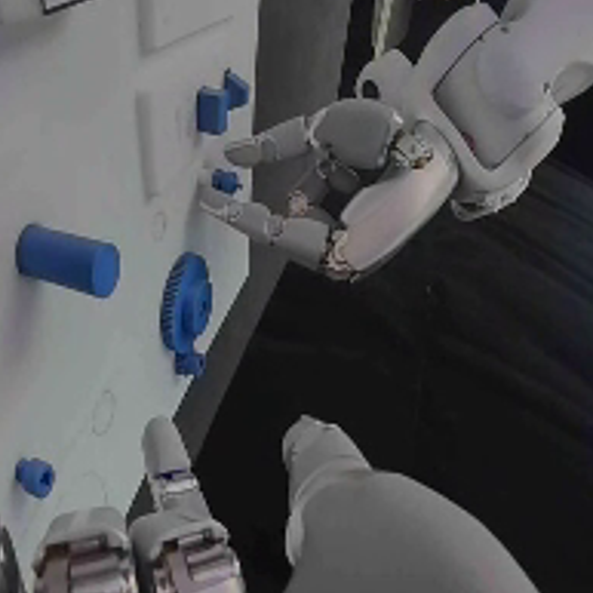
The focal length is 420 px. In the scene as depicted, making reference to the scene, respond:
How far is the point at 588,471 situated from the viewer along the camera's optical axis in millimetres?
998

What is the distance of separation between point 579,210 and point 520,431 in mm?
2025

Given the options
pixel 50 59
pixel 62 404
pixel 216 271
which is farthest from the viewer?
pixel 216 271

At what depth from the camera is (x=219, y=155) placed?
318mm

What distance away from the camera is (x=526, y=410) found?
1111mm

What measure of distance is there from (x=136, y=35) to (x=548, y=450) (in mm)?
1232

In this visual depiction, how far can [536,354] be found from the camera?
1.303 meters

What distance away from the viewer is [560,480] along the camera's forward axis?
95.8 cm

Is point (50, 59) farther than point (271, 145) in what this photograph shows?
No

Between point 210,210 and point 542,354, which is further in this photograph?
point 542,354

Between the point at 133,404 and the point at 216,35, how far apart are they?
20.3 cm

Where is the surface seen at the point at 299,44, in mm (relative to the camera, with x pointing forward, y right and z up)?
(473, 3, 238)

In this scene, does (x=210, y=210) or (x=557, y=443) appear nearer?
(x=210, y=210)

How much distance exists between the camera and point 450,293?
4.626 feet

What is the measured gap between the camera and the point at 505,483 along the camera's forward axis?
91.9 centimetres

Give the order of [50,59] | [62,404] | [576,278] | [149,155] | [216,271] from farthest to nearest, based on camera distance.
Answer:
[576,278] > [216,271] > [149,155] > [62,404] > [50,59]

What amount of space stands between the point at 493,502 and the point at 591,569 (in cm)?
32.5

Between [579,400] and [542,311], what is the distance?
0.375m

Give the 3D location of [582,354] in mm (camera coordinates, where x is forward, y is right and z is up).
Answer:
(1373, 1091, -107)

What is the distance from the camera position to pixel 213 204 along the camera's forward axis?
29.9 cm

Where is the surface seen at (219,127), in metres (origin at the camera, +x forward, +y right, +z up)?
(0.264, -0.048, 0.088)

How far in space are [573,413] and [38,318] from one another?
1.437 meters

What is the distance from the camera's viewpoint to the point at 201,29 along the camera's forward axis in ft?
0.803
